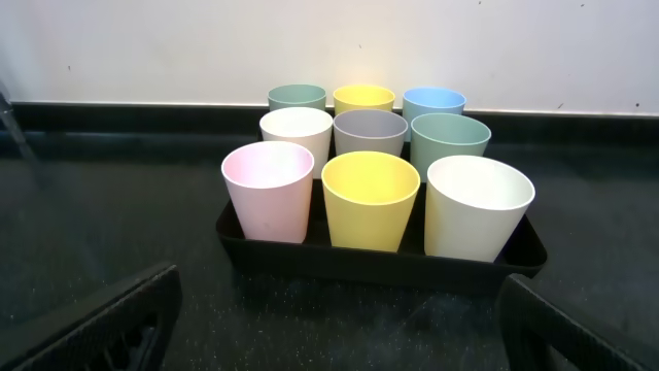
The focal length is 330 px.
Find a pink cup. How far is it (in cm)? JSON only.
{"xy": [269, 166], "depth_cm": 34.1}
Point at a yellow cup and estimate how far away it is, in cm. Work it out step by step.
Location: (372, 180)
Opposite edges: (363, 249), (373, 151)
Size in pixels = sqrt((373 - 363)^2 + (249 - 151)^2) = 99 px
True size: about 9.2 cm
Distance = focal length * true size / size in pixels = 330 * 9.2 / 99 = 30.7 cm
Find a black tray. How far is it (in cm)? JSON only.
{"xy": [310, 258], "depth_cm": 28.4}
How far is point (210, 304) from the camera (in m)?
0.273
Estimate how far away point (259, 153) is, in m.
0.336
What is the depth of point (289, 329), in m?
0.254
